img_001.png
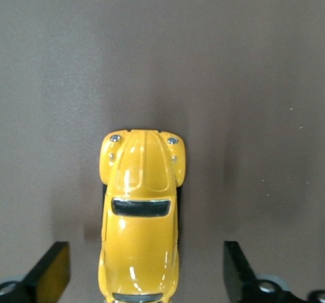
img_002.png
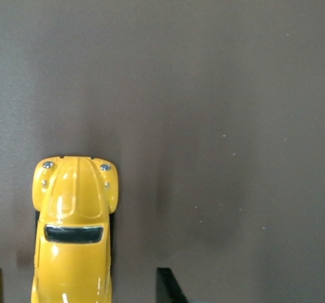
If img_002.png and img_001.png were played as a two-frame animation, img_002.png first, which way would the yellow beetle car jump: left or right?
right
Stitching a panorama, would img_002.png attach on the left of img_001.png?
no
